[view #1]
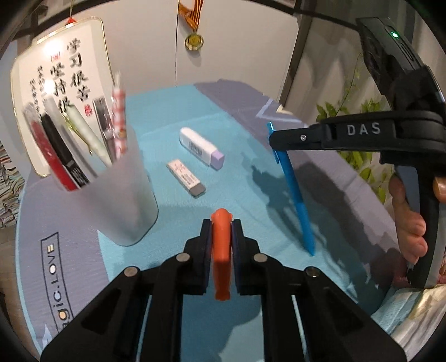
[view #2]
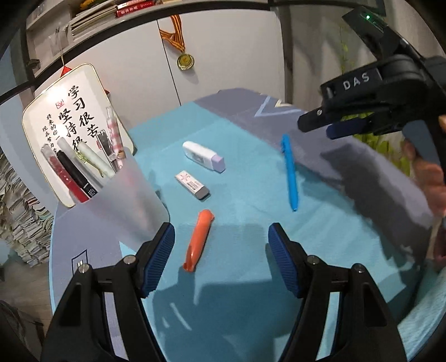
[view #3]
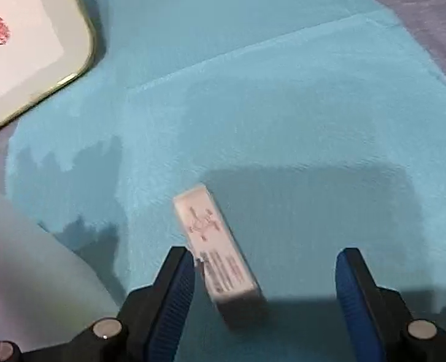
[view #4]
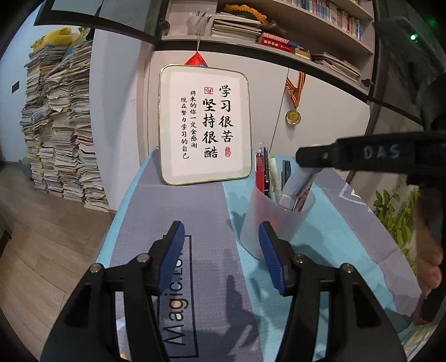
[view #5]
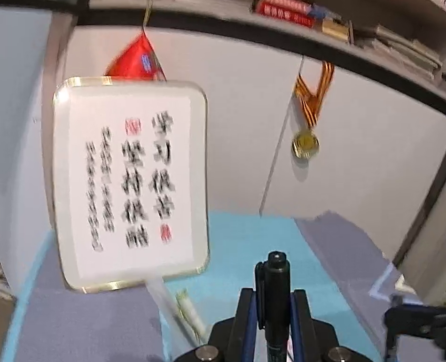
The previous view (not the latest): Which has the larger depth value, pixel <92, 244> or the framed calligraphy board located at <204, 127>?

Pixel <92, 244>.

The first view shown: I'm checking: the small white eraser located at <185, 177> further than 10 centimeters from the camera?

Yes.

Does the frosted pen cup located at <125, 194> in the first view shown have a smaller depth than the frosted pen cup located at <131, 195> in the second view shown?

Yes.

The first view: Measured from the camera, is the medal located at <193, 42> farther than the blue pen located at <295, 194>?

Yes.

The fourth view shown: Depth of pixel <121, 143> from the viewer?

58.0 centimeters.

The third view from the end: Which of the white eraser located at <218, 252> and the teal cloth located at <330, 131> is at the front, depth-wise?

The white eraser.

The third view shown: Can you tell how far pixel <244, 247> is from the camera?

14.3 centimeters.

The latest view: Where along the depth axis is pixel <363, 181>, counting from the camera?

72.3 centimeters.

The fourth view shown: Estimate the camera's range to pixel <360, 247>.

22.9 centimeters.

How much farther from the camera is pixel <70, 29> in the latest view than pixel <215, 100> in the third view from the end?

31.5 centimeters.

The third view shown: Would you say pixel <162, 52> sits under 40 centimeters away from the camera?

Yes.

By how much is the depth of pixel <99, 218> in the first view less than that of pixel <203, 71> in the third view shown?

11.1 centimeters.

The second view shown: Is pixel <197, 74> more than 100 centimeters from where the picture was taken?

No.

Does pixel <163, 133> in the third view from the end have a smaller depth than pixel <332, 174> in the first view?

Yes.

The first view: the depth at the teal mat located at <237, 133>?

26.8 centimeters.

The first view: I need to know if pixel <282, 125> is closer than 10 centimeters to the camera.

No.

